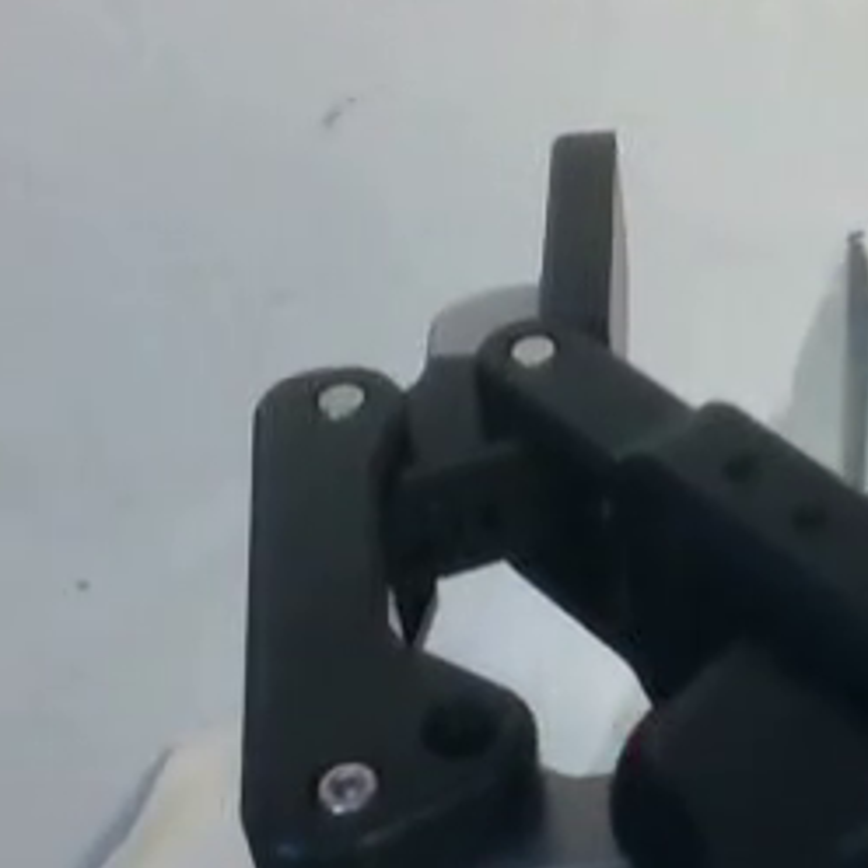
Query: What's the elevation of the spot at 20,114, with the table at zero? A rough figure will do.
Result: 0 centimeters
